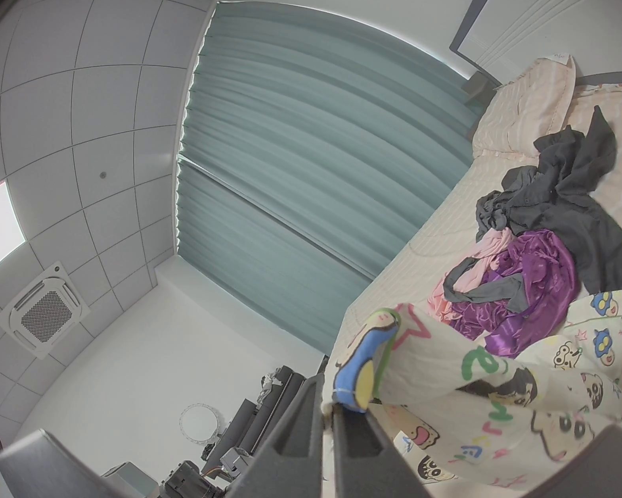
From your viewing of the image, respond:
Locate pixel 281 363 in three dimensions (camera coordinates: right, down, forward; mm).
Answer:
(-417, 1523, 2497)

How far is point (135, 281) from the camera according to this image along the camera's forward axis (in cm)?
243.6

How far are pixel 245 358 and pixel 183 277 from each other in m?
1.527

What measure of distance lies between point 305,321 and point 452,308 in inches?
93.08

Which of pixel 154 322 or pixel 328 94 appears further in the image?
pixel 154 322

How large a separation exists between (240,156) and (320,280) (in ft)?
4.924

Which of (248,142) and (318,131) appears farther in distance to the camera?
(248,142)

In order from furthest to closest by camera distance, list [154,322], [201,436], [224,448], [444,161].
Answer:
[154,322], [201,436], [224,448], [444,161]

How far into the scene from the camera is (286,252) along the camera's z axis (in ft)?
7.187

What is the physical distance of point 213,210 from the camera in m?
2.306

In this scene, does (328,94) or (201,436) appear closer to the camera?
(328,94)

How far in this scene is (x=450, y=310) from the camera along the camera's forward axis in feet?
1.590

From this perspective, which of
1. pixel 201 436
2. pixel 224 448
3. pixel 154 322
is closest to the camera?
pixel 224 448

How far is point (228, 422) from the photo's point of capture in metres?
1.952

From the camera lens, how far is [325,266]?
208.3cm

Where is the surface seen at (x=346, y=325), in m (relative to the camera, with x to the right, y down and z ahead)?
(0.274, 0.583, 1.495)

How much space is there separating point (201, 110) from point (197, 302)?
239.5cm

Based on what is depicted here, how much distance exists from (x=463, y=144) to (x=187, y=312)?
3828mm

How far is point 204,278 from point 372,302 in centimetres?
267.1

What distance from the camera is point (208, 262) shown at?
2.832m

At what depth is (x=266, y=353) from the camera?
99.08 inches

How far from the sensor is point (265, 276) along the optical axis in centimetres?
249.8

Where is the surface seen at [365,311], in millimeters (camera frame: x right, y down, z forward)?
(361, 410, 1281)
